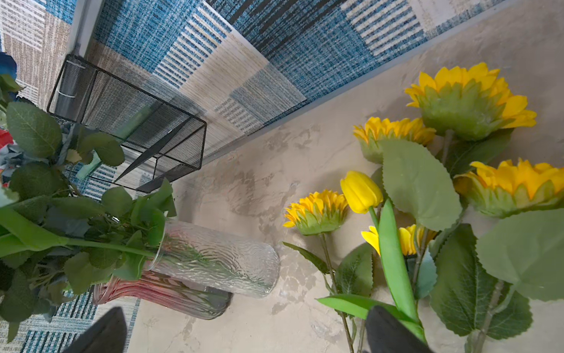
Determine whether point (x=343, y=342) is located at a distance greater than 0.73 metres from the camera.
no
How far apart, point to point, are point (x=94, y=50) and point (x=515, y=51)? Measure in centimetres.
roughly 64.4 centimetres
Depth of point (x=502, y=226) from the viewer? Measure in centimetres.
roughly 22.1 centimetres
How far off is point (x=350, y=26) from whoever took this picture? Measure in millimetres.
roughly 409 millimetres
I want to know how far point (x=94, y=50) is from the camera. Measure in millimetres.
roughly 461 millimetres
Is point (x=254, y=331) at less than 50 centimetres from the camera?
yes
